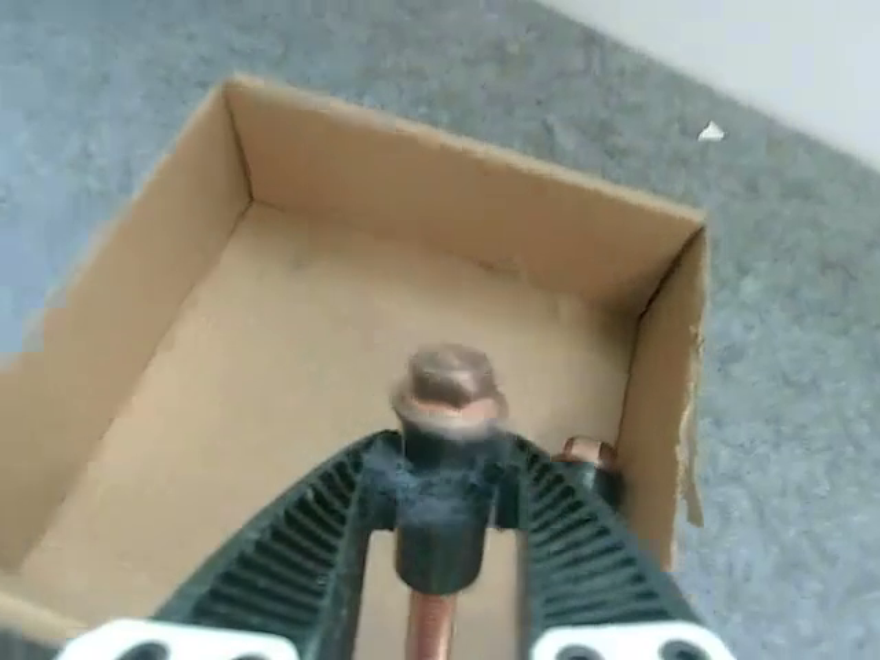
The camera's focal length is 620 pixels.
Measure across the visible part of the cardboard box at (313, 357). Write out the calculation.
Actual size ≈ 16.6 cm
Opposite edges: (17, 357), (699, 357)
Size in the image = 699 − 17 = 682 px
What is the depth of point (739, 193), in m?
0.267
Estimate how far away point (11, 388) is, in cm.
14.5
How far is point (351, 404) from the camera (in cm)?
19.8
